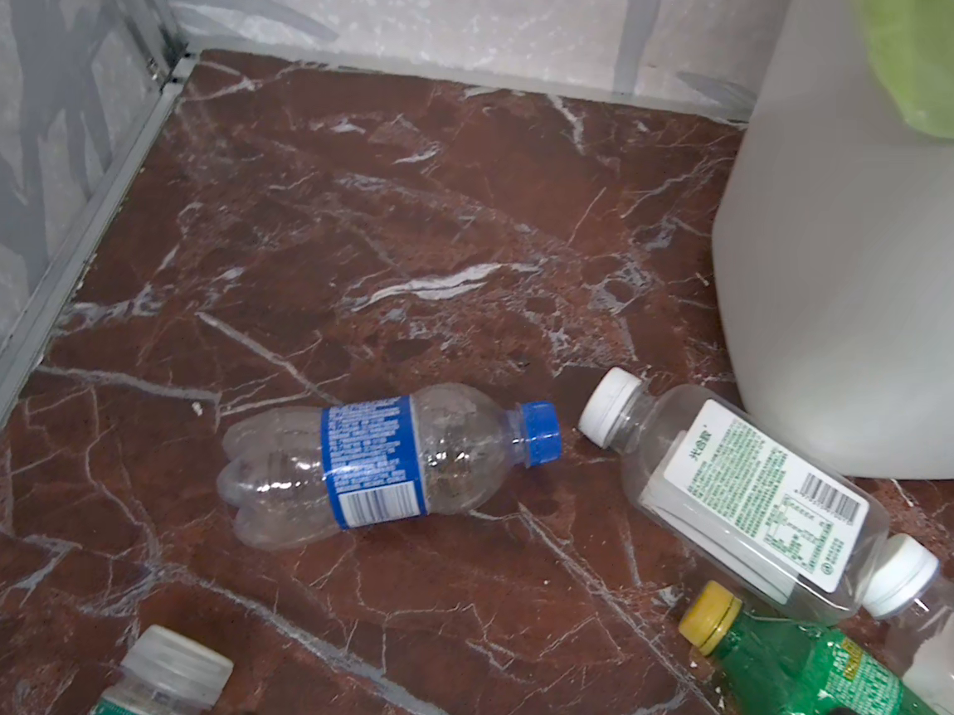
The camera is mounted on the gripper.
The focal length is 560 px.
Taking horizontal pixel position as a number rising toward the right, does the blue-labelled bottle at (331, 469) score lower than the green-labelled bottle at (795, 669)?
Yes.

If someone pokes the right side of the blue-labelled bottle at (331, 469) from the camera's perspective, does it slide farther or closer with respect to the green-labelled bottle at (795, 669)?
Farther.

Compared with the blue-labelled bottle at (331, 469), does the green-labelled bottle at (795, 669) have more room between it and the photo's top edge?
Yes.

